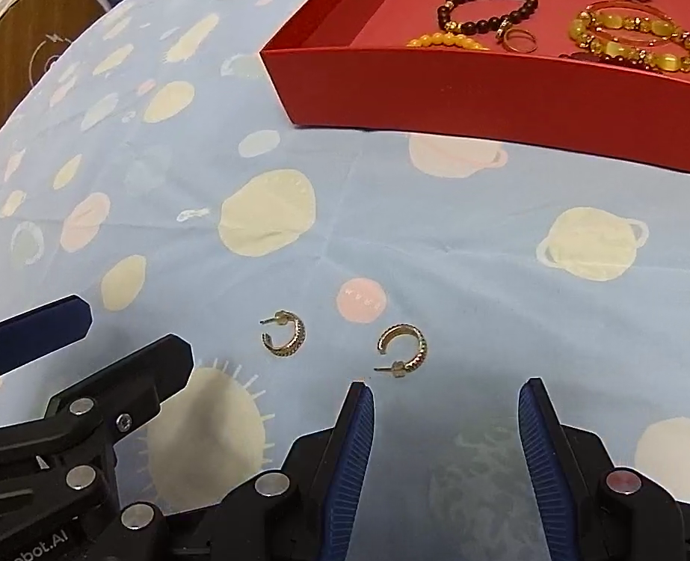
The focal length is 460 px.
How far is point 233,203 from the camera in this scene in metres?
0.227

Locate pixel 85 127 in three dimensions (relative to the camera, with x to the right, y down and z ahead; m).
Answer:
(-0.236, -0.130, 0.349)

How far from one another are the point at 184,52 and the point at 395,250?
0.297 metres

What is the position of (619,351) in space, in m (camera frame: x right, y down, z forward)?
(0.091, 0.025, 0.135)

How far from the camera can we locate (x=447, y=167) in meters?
0.196

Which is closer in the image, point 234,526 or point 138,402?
point 234,526

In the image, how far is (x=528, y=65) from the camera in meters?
0.151

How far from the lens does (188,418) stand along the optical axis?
178 millimetres

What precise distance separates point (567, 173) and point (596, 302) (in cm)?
6.1

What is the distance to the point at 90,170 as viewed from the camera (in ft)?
0.995

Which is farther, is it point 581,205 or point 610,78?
point 581,205

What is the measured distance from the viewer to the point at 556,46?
21.9 centimetres

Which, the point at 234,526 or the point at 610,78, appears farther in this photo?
the point at 610,78

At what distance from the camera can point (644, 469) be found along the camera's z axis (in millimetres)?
114

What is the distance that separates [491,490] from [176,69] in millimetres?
366

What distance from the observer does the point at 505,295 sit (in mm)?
159

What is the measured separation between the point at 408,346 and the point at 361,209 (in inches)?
2.64
